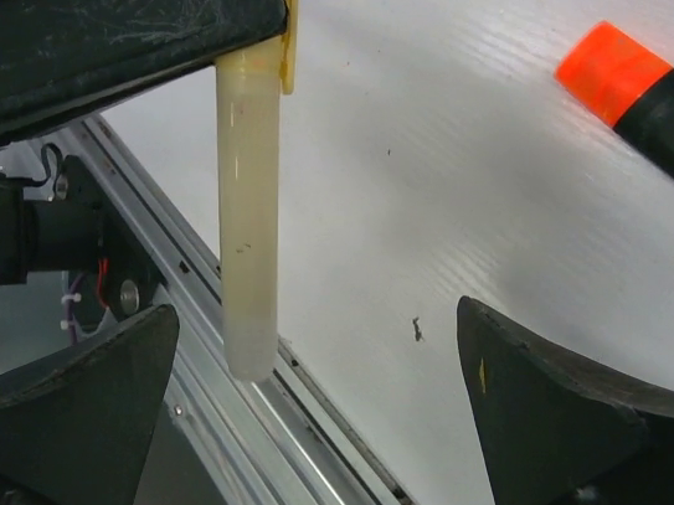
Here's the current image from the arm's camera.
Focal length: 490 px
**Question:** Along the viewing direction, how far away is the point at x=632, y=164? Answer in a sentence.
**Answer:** I'd estimate 18.5 cm.

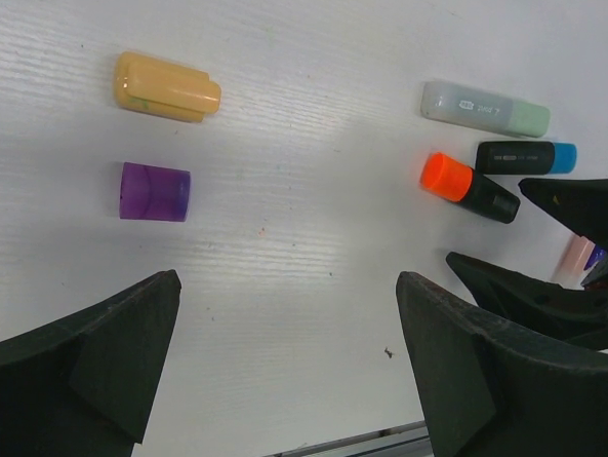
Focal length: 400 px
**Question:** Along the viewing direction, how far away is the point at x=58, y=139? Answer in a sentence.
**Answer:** I'd estimate 17.6 cm.

